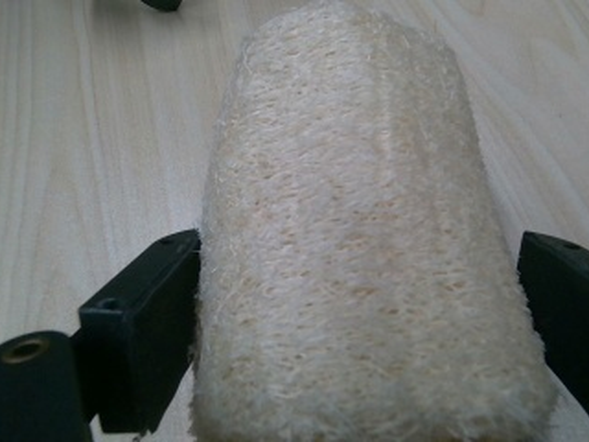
1. Tell me how far into the scene the point at column 91, row 72 sits, measured from the camera. [mm]
167 millimetres.
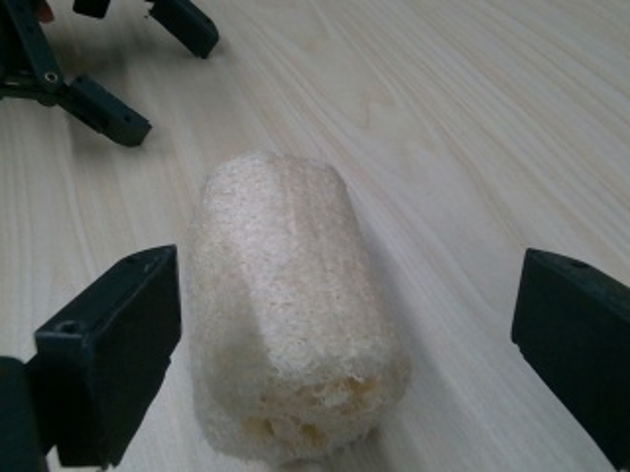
2. Tell me how far into the scene the loofah near column 292, row 315 sits, measured from the camera. [mm]
110 millimetres.
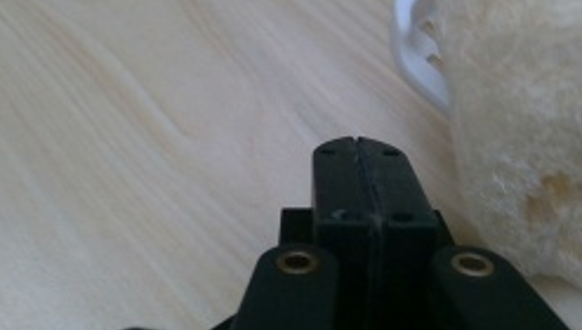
3. Tell me how far into the scene the point at column 27, row 206 sits, measured from the camera. [mm]
153 millimetres.
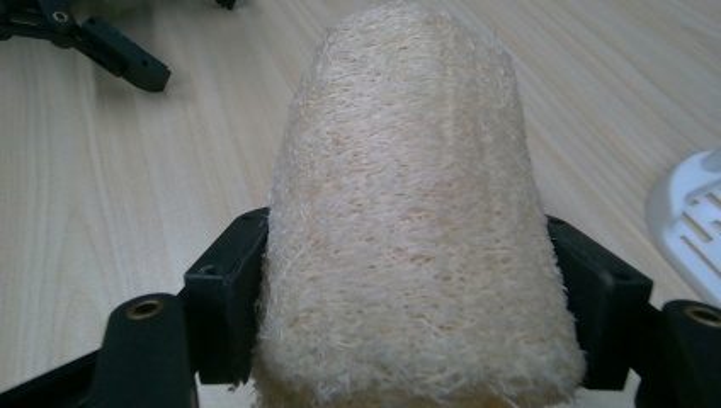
4. Tell me how far into the scene the rack near column 692, row 216 sits, measured from the camera. [mm]
157 millimetres.
